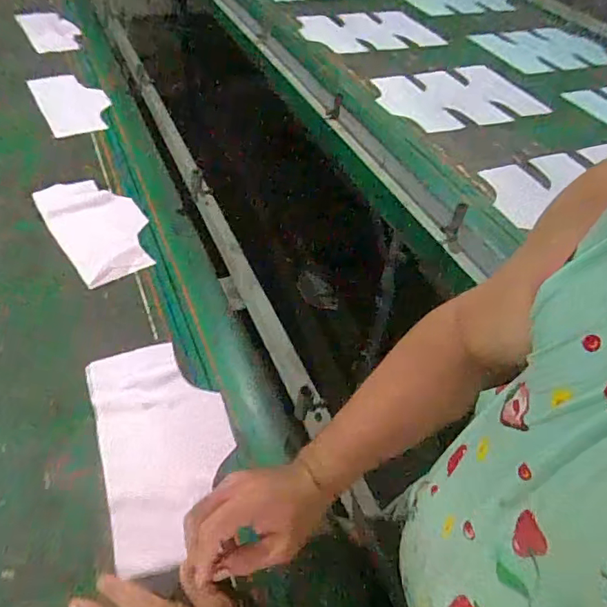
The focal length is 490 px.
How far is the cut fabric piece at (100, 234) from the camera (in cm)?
87.2
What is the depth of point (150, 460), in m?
0.606
